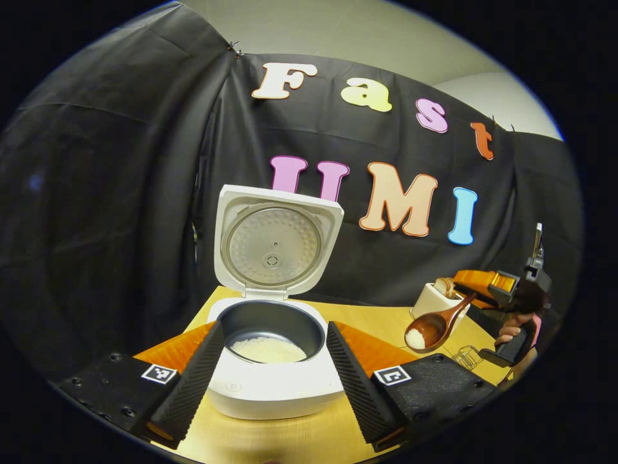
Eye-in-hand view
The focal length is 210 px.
The camera sees the point at (249, 118) at a depth of 700 mm.
The depth of the point at (270, 100) is 699 mm.
From the viewpoint of this photo, the point at (359, 324) is 605 mm away.
In this image, the depth of the point at (127, 198) is roughly 383 mm.
From the point at (249, 118) to the point at (151, 161) it is 450 mm.
The point at (120, 267) lies at roughly 385 mm from the camera.
